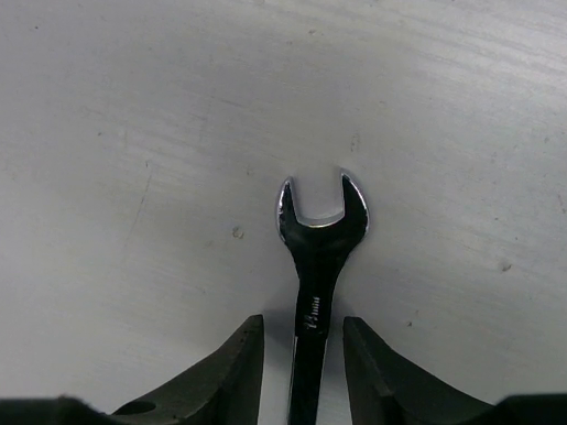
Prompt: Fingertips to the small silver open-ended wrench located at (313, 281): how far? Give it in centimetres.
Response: The fingertips are 1.9 cm from the small silver open-ended wrench located at (313, 281).

